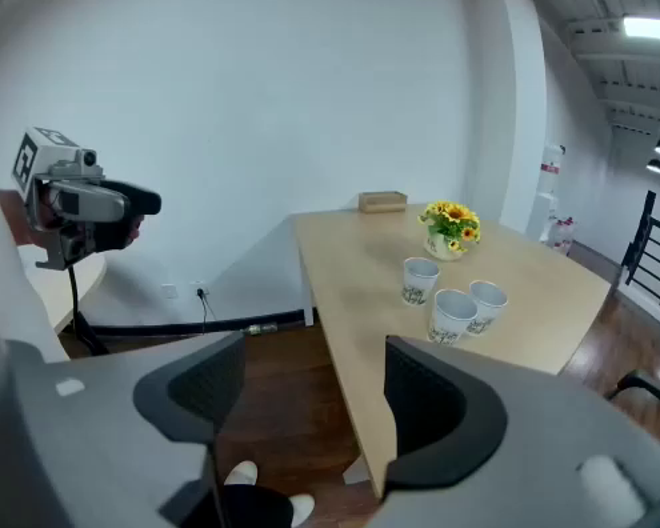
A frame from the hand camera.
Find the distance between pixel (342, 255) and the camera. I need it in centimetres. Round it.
62 centimetres
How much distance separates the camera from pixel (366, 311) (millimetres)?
424 millimetres
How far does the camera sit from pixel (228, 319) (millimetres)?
1224 millimetres
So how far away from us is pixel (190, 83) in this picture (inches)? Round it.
21 inches
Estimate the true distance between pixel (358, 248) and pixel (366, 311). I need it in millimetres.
280 millimetres
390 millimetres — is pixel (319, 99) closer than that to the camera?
no
